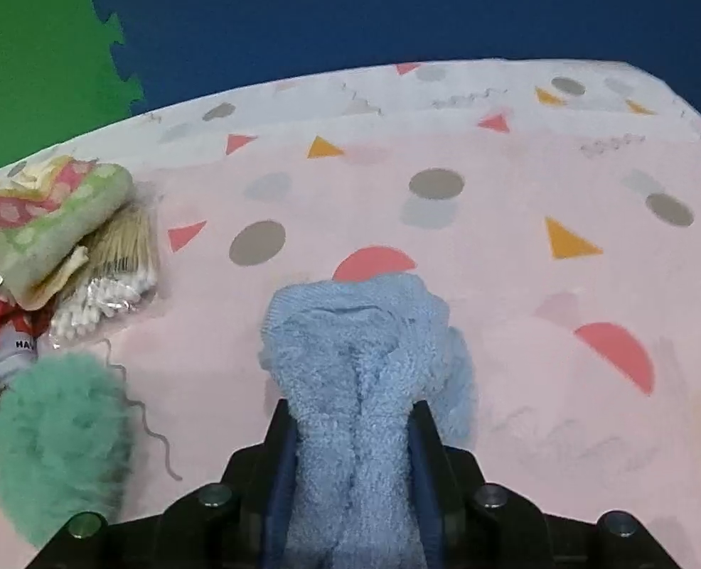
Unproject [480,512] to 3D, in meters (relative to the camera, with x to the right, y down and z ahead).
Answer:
(0.024, 0.042, 0.071)

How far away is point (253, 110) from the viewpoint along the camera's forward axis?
1.131ft

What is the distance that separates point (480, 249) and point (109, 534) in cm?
18.1

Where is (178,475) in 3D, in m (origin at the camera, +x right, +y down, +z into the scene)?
(-0.062, 0.069, 0.139)

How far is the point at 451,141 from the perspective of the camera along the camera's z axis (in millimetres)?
270

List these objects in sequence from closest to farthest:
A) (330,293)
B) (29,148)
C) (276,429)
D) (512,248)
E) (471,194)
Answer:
(276,429) < (330,293) < (512,248) < (471,194) < (29,148)

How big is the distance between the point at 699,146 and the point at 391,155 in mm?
248

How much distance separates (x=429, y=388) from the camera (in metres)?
0.11

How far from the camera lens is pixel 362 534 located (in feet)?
0.31

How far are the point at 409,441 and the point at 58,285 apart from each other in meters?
0.20

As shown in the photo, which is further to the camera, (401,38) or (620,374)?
(401,38)

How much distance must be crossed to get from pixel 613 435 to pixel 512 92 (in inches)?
11.35

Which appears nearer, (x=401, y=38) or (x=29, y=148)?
(x=401, y=38)

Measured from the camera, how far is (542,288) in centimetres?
17.5

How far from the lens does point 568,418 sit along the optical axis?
0.13m

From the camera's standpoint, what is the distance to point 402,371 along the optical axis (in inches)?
4.37

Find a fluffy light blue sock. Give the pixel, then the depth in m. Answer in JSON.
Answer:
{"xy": [359, 374], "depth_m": 0.114}

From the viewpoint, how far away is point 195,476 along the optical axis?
0.453 feet
